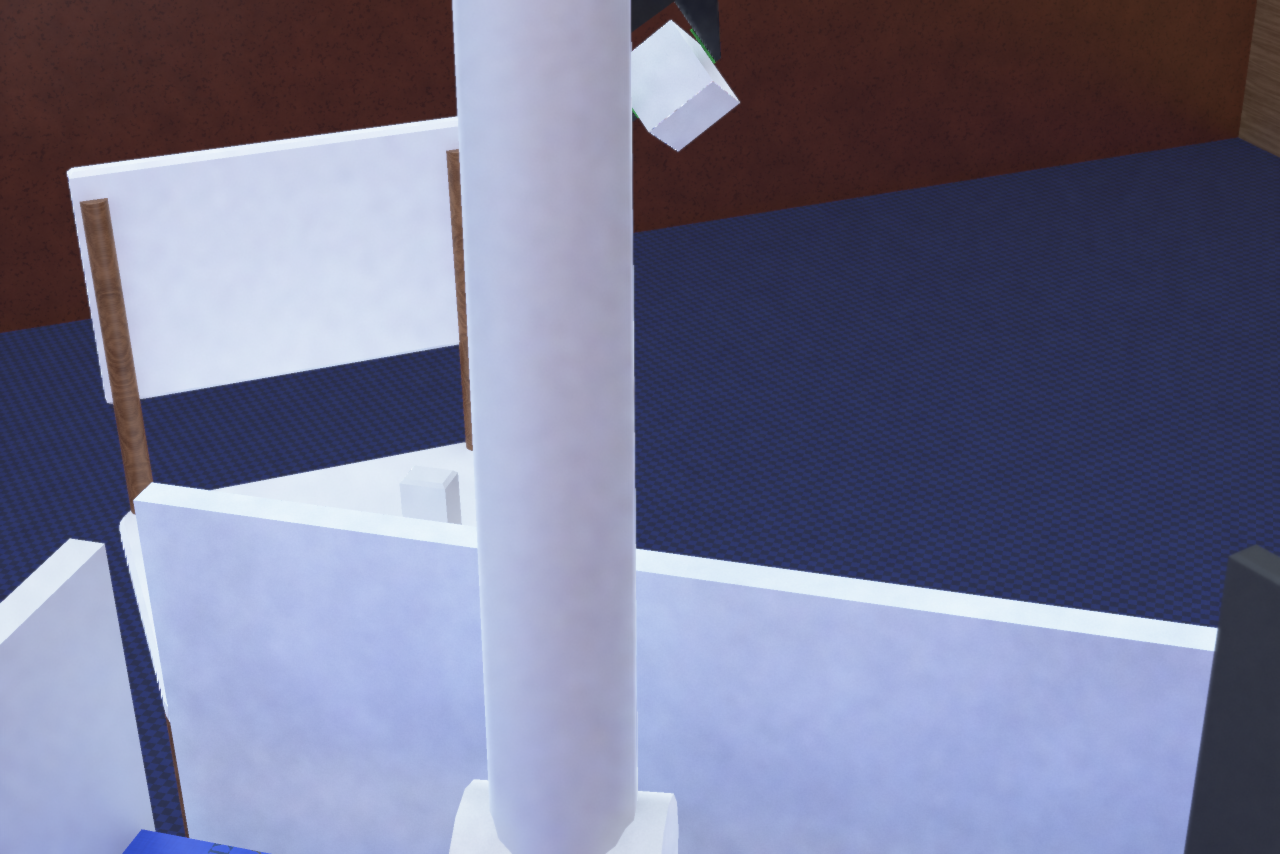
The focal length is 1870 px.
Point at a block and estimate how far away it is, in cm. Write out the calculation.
Position in the image: (677, 87)
Edges: (640, 45), (706, 128)
Size in the image = √((706 − 640)² + (128 − 45)²) = 106 px
Real size ≈ 6.2 cm
Depth = focal length × real size / size in the image = 1870 × 6.2 / 106 = 109.4 cm
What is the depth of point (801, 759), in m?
0.964
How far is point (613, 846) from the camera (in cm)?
78.1
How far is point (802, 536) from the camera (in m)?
2.857
